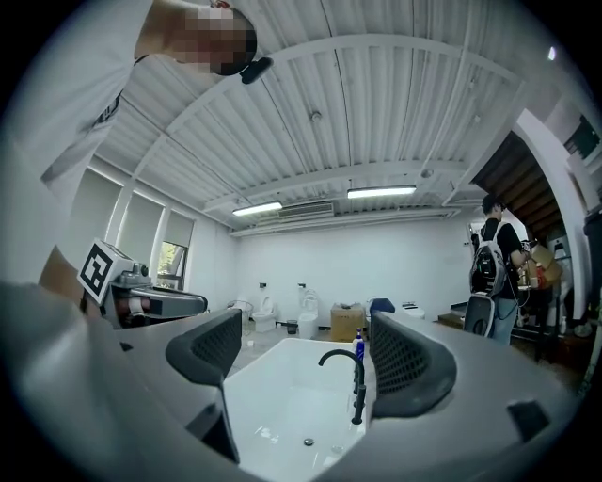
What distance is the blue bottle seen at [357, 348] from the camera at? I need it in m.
0.773

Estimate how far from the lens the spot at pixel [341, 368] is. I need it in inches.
39.5

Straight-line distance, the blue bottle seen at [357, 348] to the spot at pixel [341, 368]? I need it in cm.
49.4

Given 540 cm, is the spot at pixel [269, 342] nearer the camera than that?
yes

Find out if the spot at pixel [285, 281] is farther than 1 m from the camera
yes

